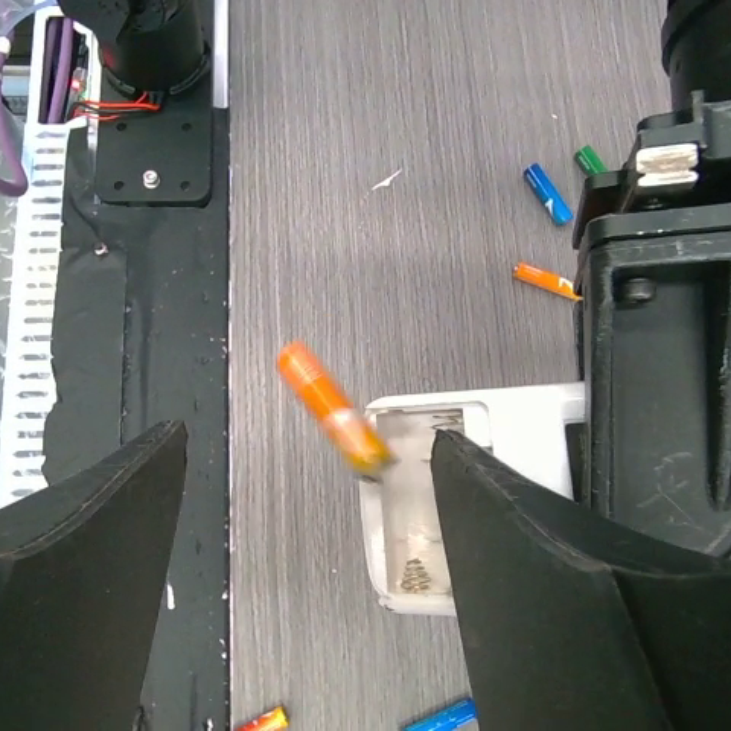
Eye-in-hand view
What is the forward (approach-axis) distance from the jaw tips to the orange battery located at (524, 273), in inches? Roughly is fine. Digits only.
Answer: 8
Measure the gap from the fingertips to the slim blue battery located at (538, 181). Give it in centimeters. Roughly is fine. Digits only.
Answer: 30
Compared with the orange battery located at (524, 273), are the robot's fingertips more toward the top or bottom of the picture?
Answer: Bottom
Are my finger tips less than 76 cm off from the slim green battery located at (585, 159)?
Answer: Yes
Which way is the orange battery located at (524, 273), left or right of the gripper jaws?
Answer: right
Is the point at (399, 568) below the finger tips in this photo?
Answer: Yes
